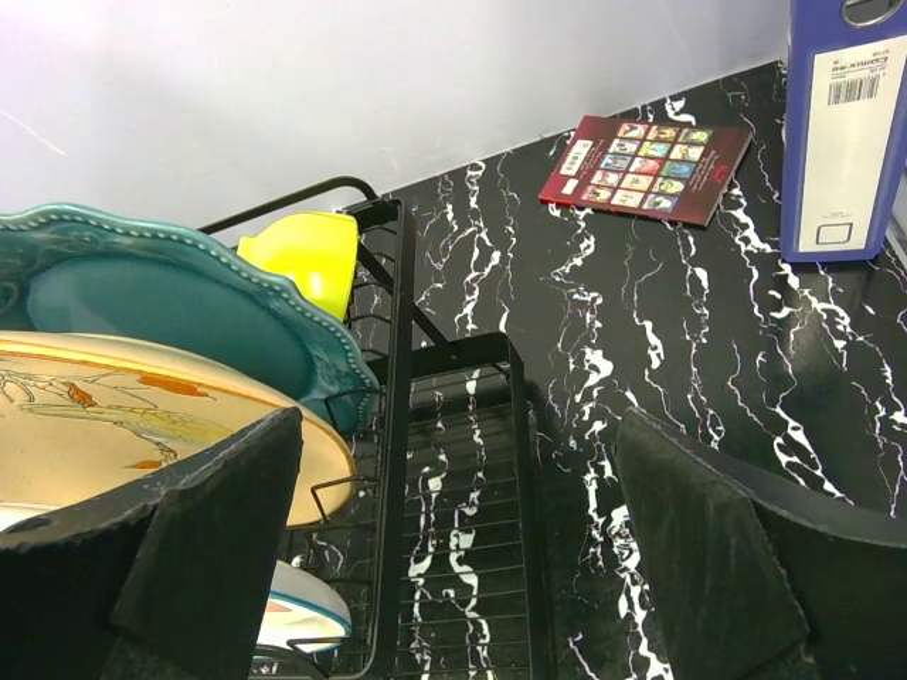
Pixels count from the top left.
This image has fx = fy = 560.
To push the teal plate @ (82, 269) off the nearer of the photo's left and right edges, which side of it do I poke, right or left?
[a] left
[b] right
[b] right
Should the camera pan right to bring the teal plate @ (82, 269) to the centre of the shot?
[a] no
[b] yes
[a] no
